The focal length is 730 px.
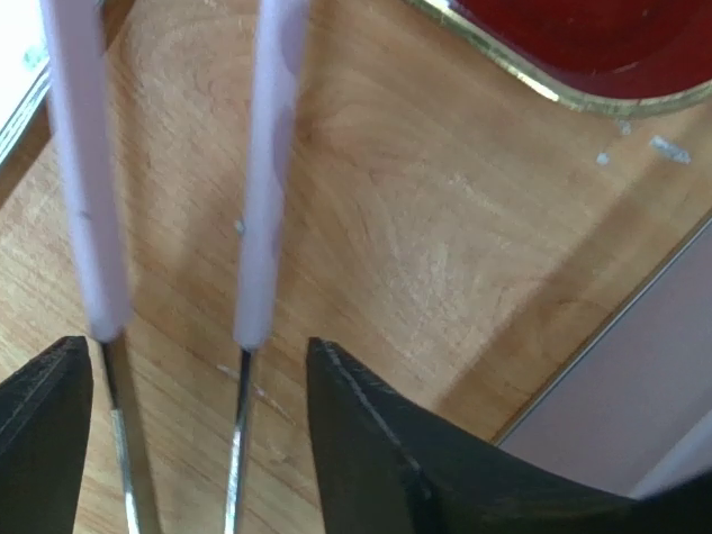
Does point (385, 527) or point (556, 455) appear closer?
point (385, 527)

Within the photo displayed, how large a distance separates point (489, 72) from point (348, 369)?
72 mm

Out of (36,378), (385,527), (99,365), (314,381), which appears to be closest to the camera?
(385,527)

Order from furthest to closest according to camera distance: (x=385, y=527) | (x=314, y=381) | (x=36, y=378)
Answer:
(x=314, y=381), (x=36, y=378), (x=385, y=527)

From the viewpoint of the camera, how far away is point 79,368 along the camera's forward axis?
0.125 meters

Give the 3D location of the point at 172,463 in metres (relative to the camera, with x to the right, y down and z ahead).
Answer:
(-0.043, 0.046, 0.165)

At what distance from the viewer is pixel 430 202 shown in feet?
0.530

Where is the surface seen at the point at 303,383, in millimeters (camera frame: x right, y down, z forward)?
(-12, 26, 165)

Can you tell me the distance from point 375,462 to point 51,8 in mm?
109

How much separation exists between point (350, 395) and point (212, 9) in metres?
0.087

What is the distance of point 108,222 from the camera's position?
15.1cm

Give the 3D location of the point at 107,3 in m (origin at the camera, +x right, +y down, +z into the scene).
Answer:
(-0.052, -0.055, 0.145)

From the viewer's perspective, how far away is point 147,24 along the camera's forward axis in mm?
147

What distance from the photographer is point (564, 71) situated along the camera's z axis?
159mm

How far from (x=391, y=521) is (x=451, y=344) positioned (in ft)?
0.286

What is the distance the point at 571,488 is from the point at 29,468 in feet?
0.214

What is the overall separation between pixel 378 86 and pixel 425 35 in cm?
1.4

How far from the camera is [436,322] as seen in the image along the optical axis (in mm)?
166

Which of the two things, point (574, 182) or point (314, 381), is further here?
point (574, 182)

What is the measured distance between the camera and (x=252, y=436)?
0.166 meters

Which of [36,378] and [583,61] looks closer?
[36,378]

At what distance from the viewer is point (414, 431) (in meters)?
0.098

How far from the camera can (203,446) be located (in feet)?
0.541
